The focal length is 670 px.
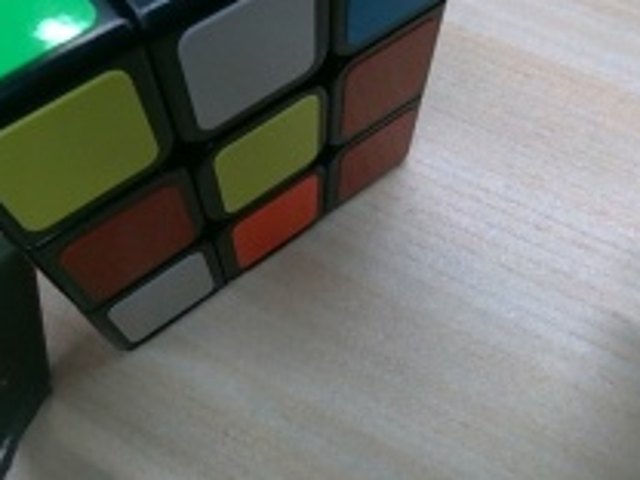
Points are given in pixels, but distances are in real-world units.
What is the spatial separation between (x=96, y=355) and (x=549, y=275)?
0.233 ft

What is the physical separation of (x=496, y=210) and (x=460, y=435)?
3.7 centimetres

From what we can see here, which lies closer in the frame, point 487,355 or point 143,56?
point 143,56

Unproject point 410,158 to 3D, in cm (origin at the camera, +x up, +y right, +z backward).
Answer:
(1.4, 1.6, -11.5)

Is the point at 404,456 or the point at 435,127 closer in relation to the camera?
the point at 404,456

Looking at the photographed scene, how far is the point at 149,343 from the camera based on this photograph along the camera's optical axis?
0.10 m

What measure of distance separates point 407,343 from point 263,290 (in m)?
0.02

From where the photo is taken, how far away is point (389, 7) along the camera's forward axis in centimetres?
6.7

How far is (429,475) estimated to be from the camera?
9.4cm

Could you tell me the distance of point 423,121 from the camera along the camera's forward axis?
4.67 inches

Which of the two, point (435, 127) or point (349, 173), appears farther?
point (435, 127)

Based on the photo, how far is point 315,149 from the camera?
8.0 centimetres

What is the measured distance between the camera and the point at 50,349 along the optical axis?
0.330 feet

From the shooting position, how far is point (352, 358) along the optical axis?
10.1 cm

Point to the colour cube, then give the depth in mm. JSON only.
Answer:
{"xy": [143, 41], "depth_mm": 50}

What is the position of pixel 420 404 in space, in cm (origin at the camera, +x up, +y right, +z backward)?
(-2.4, 1.4, -9.8)

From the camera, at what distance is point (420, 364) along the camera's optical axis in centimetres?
10.1

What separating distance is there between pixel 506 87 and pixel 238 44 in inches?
3.06
